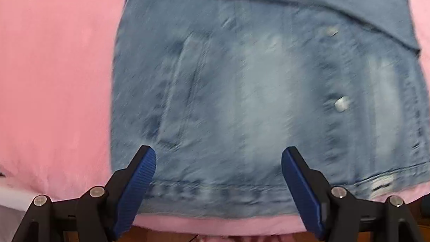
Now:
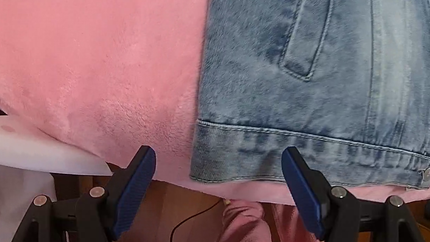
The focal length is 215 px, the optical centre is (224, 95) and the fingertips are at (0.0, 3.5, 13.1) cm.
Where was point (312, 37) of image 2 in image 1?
[177, 120]
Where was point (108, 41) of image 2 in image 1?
[61, 137]
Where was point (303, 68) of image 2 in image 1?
[172, 142]
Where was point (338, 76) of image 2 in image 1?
[203, 142]
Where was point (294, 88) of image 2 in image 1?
[167, 155]
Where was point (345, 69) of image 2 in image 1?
[209, 136]
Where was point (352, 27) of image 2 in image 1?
[214, 103]
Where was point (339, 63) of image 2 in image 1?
[203, 132]
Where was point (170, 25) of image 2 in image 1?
[91, 126]
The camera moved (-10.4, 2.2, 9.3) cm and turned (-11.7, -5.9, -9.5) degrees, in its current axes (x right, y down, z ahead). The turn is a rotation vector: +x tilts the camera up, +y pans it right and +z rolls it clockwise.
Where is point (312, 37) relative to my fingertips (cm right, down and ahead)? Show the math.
Same point in image 1: (177, 120)
Lens distortion: too large to triangulate
Depth ≈ 15.9 cm
Right of the camera ≈ 7.1 cm
Down from the camera ≈ -4.6 cm
From the fingertips = (right, down, depth) - fingertips = (7.1, -4.6, 15.9) - (0.0, 3.5, 13.1) = (7.1, -8.1, 2.8) cm
Between the fingers? no
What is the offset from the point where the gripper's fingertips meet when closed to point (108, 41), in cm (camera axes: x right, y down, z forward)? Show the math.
Same point in image 1: (61, 137)
Lens distortion: too large to triangulate
Depth ≈ 16.3 cm
Right of the camera ≈ -10.0 cm
Down from the camera ≈ -4.6 cm
From the fingertips = (right, down, depth) - fingertips = (-10.0, -4.6, 16.3) - (0.0, 3.5, 13.1) = (-10.0, -8.1, 3.2) cm
Between the fingers? no
